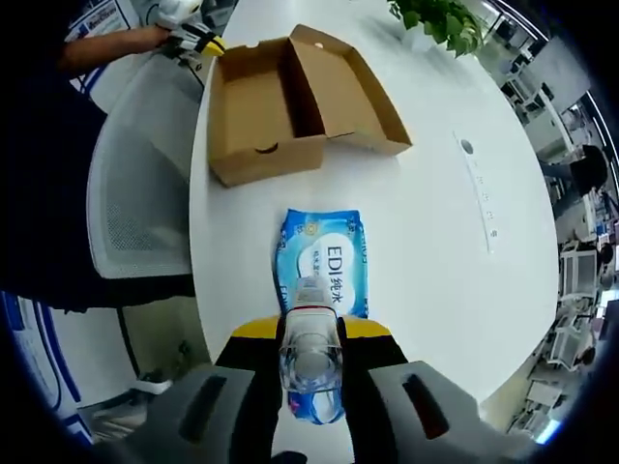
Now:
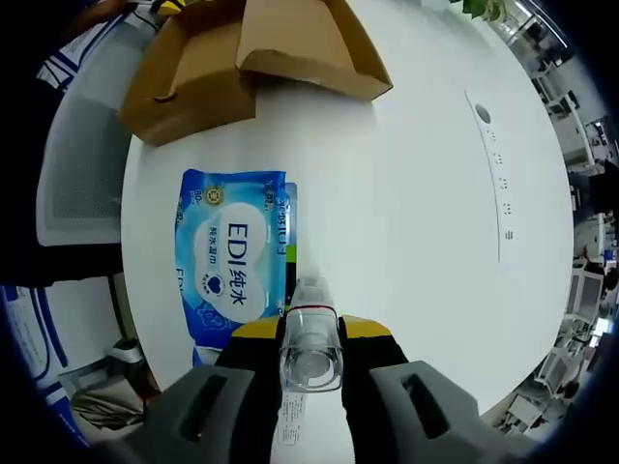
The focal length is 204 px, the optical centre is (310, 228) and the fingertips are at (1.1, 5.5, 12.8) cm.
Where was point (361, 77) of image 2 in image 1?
[395, 143]
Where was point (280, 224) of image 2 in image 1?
[363, 244]
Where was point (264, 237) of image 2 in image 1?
[352, 254]
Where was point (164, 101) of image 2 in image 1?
[263, 153]
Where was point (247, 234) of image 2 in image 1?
[341, 253]
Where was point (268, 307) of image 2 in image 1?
[355, 304]
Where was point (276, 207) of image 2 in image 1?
[358, 233]
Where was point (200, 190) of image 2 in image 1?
[302, 225]
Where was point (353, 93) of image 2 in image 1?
[386, 152]
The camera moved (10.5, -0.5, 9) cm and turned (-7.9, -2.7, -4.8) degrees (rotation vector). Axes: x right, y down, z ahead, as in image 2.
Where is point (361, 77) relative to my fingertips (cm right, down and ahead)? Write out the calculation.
Match in image 1: (395, 143)
Lens distortion: too large to triangulate
Depth ≈ 14.9 cm
Right of the camera ≈ 4.8 cm
Down from the camera ≈ -14.2 cm
Offset = (right, down, depth) - fingertips = (4.8, -14.2, 14.9) - (1.1, 5.5, 12.8) = (3.7, -19.7, 2.1) cm
Between the fingers? no
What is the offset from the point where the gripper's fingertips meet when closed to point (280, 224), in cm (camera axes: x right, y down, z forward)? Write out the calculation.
Match in image 1: (363, 244)
Lens distortion: small
Corrected for the turn = (363, 244) rotated by (7.9, 2.7, 4.8) degrees = (373, 221)
Parallax in x = 373 - 280 = 93 px
Pixels from centre = 373 - 310 = 63 px
Depth = (focal length · move right - pixels from centre · move ahead) / parallax = (204 · 10.5 - 63 · 9) / 93 = (2142 - 567) / 93 = 1575 / 93 = 16.9 cm
Right of the camera = (x - centre x) · depth / focal length = (280 - 310) · 16.9 / 204 = -2.5 cm
Down from the camera = (y - centre y) · depth / focal length = (224 - 228) · 16.9 / 204 = -0.3 cm
Offset = (right, down, depth) - fingertips = (-2.5, -0.3, 16.9) - (1.1, 5.5, 12.8) = (-3.6, -5.8, 4.1) cm
Between the fingers? no
